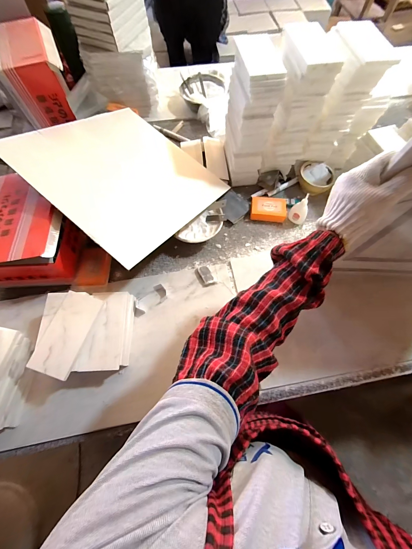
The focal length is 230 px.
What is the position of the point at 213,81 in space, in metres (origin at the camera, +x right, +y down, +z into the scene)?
(0.028, -0.667, 0.803)

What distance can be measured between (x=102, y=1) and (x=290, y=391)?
0.982 meters

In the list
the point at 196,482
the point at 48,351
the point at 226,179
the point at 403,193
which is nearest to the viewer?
the point at 196,482

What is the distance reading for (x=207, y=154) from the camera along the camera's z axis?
0.698 metres

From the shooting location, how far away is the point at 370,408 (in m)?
1.098

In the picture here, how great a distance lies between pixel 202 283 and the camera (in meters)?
0.559

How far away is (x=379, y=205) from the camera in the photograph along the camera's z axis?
28.1 cm

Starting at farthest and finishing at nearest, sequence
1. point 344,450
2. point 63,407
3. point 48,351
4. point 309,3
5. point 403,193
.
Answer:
point 309,3 → point 344,450 → point 63,407 → point 48,351 → point 403,193

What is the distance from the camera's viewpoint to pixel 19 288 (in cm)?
55.5

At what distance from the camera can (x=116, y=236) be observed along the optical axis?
46.3cm

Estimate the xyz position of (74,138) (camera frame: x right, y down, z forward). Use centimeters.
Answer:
(-32.8, -33.9, 57.8)

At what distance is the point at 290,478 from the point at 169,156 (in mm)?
702

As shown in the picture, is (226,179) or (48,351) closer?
(48,351)

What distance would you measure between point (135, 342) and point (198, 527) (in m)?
0.397

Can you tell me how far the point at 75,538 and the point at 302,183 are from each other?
75.9 cm

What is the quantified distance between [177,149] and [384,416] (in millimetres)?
1430

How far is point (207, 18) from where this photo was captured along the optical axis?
1262 mm

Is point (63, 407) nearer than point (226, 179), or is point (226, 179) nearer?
point (63, 407)

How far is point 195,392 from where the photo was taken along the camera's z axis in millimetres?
222

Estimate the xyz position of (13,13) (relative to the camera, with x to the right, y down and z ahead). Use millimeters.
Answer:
(-461, -626, 557)

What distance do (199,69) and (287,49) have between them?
51.7 cm

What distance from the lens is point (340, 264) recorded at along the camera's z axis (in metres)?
0.505

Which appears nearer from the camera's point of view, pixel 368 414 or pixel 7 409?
pixel 7 409
